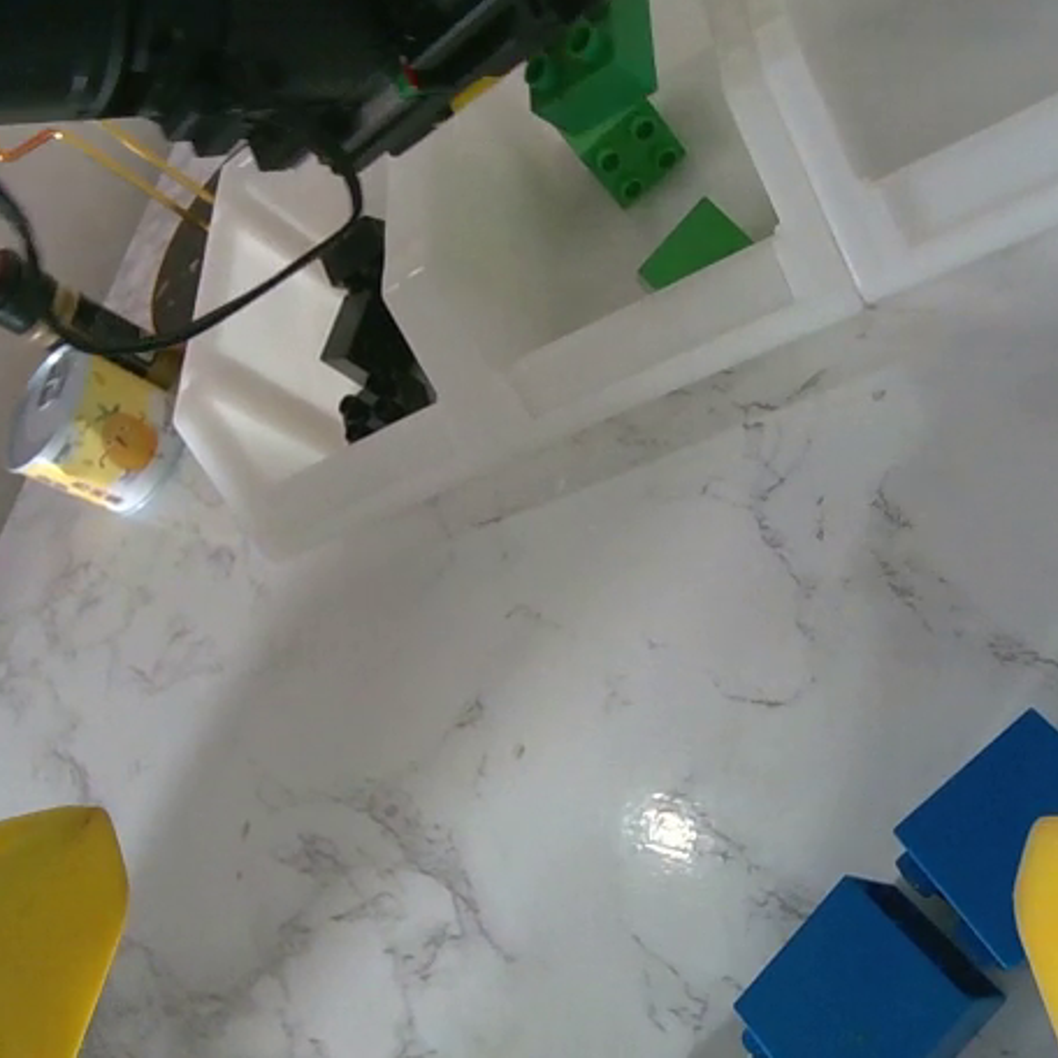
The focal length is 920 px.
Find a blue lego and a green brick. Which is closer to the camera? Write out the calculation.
Blue lego: at (966, 836), depth ≈ 18.0 cm
Green brick: at (595, 73), depth ≈ 27.1 cm
Depths: 18.0 < 27.1
Closer to the camera: blue lego
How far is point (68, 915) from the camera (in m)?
0.084
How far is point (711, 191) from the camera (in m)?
0.331
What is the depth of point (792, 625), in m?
0.253
